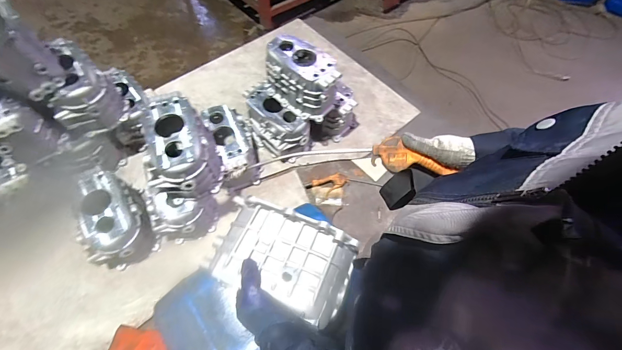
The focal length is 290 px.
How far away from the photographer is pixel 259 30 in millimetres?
2051

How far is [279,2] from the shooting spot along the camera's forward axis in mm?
1918

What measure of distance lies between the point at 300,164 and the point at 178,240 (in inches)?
18.70

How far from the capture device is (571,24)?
1.964 m

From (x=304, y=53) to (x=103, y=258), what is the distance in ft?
2.728

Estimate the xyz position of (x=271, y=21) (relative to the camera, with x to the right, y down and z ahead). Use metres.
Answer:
(-0.285, -1.111, 2.118)

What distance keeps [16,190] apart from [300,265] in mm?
869

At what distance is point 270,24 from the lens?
2122 mm

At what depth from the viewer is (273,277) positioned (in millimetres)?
501

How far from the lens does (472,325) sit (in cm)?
15.8

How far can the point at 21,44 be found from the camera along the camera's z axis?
0.703 m

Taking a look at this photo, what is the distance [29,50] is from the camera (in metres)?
0.722

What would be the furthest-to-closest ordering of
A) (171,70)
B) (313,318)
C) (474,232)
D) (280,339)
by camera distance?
(171,70) → (313,318) → (280,339) → (474,232)

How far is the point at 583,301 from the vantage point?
0.109 m

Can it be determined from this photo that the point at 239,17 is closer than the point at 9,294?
No

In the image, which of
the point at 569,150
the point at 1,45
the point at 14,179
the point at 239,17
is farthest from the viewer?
the point at 239,17

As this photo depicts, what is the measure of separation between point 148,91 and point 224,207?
63.6cm

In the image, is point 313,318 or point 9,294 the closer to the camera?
point 313,318

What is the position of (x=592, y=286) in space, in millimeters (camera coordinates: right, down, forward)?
(103, 41, 107)

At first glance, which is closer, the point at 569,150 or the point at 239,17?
the point at 569,150

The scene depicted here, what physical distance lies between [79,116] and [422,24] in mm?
2091

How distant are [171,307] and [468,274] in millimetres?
659

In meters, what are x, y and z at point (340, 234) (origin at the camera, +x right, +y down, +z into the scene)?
(0.053, 0.109, 0.532)
